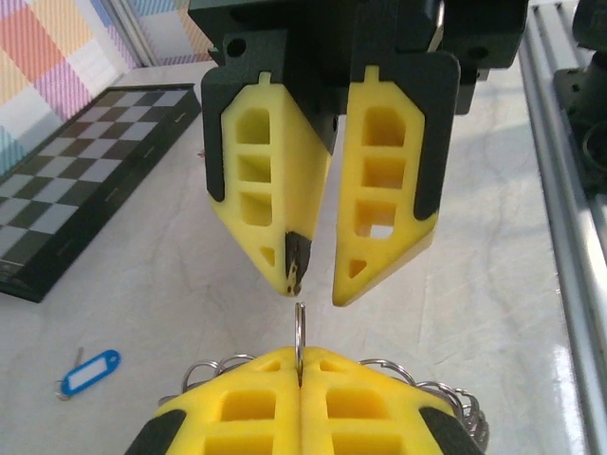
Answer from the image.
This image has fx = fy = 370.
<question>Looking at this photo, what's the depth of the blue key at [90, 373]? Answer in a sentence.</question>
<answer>In this image, the depth of the blue key at [90, 373] is roughly 30.5 cm.</answer>
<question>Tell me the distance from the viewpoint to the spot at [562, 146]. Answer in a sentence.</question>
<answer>The distance between the camera and the spot at [562, 146] comes out to 35.6 cm.</answer>
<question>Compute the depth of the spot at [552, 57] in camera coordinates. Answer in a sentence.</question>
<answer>From the viewpoint of this photo, the spot at [552, 57] is 46.6 cm away.</answer>
